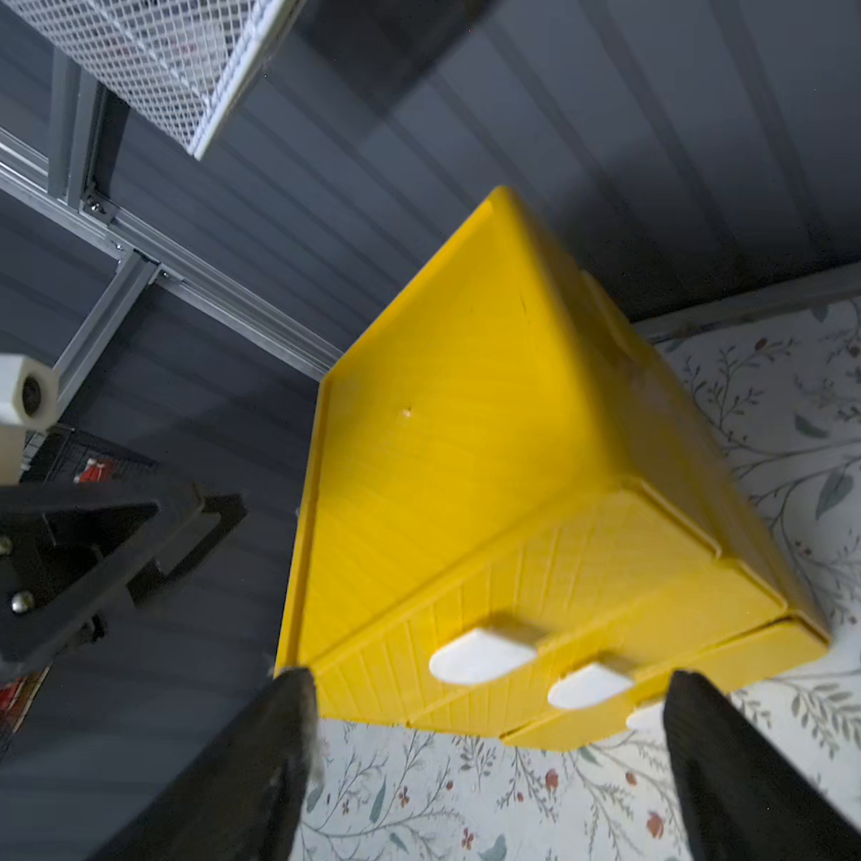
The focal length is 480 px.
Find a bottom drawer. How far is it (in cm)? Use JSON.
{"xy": [780, 647], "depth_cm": 24.4}
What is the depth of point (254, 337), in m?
0.704
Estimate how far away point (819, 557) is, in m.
0.289
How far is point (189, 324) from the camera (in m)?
0.655
